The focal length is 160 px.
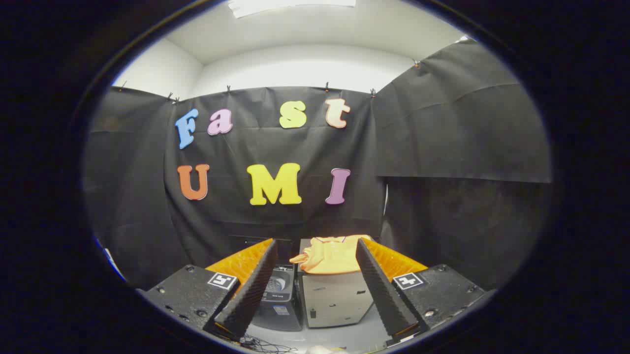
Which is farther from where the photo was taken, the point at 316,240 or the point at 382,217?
the point at 382,217

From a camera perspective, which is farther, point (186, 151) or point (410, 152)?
point (186, 151)

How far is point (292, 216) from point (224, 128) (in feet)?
2.909

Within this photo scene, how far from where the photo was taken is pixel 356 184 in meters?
1.123

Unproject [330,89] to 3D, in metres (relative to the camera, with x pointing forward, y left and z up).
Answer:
(1.079, -0.084, 0.828)

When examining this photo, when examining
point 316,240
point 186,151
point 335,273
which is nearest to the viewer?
point 335,273

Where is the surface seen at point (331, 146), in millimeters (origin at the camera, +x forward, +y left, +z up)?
(1091, -87, 263)

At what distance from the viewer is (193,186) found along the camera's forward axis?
92.1 centimetres

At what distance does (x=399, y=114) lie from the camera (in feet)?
2.605

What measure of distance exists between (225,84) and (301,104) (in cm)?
73.9

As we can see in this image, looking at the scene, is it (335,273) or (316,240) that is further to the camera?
(316,240)

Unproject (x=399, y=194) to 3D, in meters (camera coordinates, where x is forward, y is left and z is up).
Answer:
(0.921, -0.516, -0.118)

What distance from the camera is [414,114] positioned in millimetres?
673

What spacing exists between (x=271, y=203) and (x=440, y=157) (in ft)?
3.406

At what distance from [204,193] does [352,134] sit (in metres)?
1.209

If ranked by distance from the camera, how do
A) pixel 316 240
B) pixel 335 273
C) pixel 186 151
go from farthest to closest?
pixel 186 151 > pixel 316 240 > pixel 335 273

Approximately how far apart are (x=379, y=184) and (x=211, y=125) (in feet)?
4.419

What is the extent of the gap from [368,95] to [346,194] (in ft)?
3.159

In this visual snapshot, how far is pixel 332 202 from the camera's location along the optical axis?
1.105 metres

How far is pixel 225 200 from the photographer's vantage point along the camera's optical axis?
3.214ft

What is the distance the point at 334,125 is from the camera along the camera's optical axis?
1.085 meters

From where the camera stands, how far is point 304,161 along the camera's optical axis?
1048 mm

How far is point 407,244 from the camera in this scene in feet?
2.630
